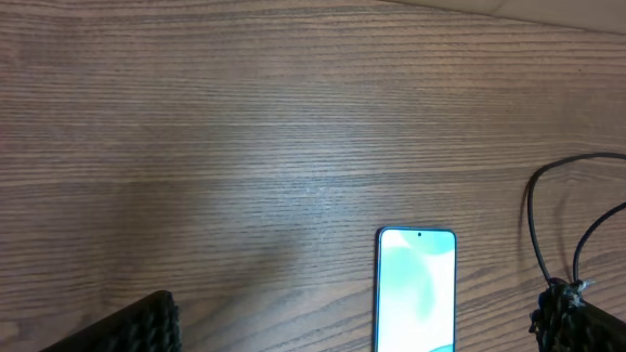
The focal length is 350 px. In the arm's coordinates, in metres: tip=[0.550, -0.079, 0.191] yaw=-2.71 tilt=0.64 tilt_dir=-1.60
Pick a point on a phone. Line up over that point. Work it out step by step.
Phone: at (417, 250)
Spot straight below the gripper: (269, 253)
Error right in the picture ~ 0.126 m
Error up in the picture ~ 0.000 m
Picture right, in the arm's axes = (cos(yaw), sin(yaw)) = (cos(-2.71), sin(-2.71)) = (-0.908, -0.418)
Picture up, in the arm's axes = (-sin(yaw), cos(yaw)) = (0.418, -0.908)
Move = error right * picture right + error up * picture up = 0.126 * (-0.908, -0.418) + 0.000 * (0.418, -0.908) = (-0.114, -0.053) m
New position = tip + move = (0.550, -0.079) + (-0.114, -0.053) = (0.436, -0.132) m
Length of the move = sqrt((-0.114)**2 + (-0.053)**2) = 0.126 m
Lined up already (within 0.02 m)? 0.126 >= 0.02, so no
